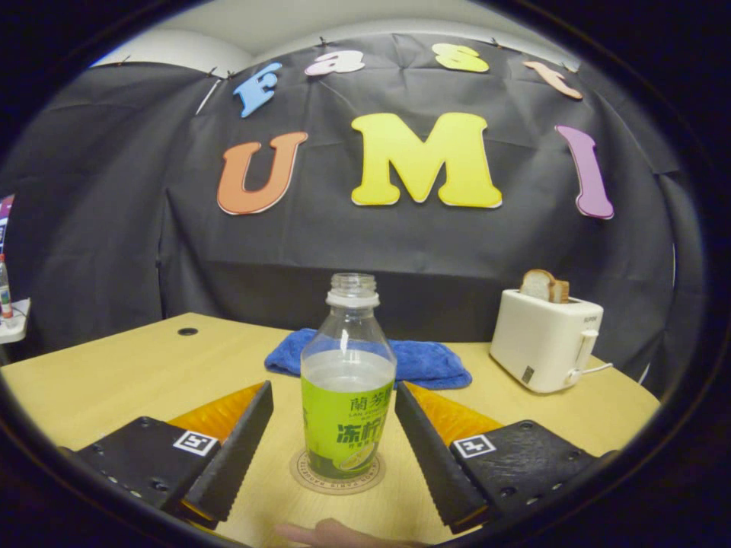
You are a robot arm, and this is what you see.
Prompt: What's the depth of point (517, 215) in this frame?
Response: ~46.9 cm

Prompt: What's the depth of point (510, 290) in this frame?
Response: ~44.7 cm

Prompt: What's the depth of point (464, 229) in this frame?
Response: ~51.1 cm

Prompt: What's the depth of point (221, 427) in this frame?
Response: ~7.3 cm

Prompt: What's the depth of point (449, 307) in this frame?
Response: ~53.1 cm

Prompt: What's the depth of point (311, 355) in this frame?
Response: ~13.2 cm

